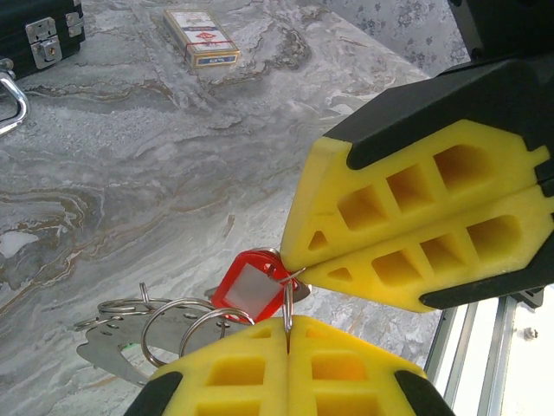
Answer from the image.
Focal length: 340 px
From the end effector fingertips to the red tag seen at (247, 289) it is 0.021 m.
